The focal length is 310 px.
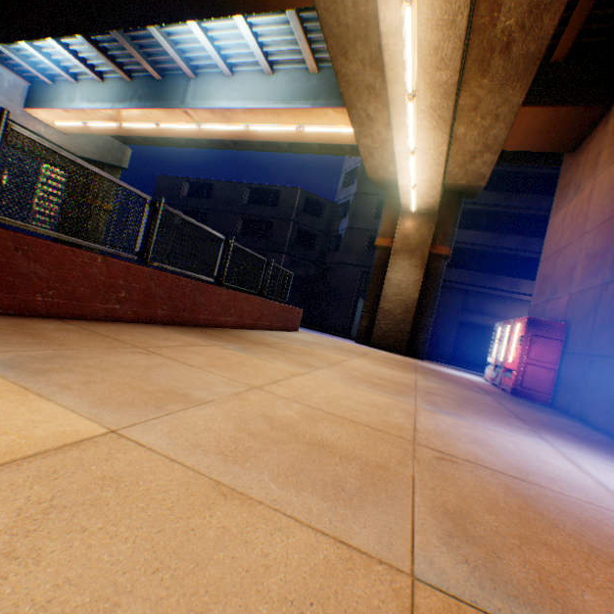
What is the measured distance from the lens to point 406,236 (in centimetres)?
1357

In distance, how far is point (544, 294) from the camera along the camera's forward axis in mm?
9434

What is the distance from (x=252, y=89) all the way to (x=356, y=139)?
15.1 ft

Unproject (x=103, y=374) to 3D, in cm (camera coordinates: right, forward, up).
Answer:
(-155, 239, -52)

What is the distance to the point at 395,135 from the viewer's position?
344 inches

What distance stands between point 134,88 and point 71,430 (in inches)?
671

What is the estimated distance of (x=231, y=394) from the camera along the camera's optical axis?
104 inches

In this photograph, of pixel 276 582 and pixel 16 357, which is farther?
pixel 16 357

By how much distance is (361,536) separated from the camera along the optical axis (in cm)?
124

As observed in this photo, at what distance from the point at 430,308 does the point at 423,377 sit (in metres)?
6.92

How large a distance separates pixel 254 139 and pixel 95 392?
14.1 m

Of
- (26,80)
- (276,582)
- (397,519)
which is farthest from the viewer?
(26,80)

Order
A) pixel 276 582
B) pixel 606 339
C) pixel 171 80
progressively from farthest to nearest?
pixel 171 80
pixel 606 339
pixel 276 582

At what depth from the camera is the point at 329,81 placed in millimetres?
10619

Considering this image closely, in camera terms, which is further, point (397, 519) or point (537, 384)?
point (537, 384)

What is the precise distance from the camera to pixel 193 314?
6457 millimetres

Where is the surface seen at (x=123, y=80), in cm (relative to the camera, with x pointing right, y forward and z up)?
(-810, 1398, 1000)

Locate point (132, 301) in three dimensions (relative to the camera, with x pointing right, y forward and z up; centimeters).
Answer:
(-280, 505, 9)

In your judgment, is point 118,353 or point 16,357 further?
point 118,353

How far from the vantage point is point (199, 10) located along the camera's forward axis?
8.00 meters

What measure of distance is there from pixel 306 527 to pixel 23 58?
22.1 metres

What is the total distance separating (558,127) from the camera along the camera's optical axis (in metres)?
8.98

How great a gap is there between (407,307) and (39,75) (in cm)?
2040
